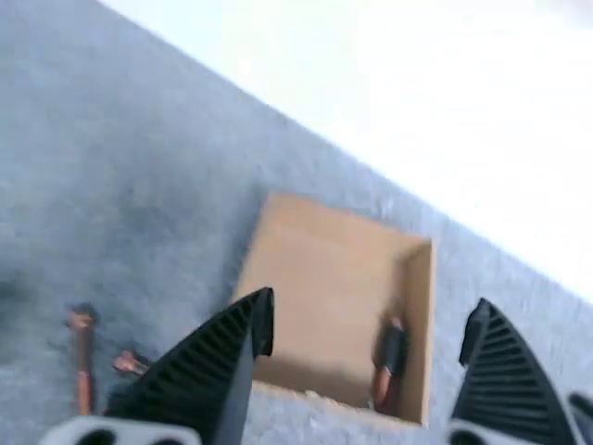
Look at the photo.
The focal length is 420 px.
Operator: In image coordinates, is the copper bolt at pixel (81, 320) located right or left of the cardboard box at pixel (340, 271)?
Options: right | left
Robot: left
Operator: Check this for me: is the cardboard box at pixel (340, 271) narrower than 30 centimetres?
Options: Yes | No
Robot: Yes
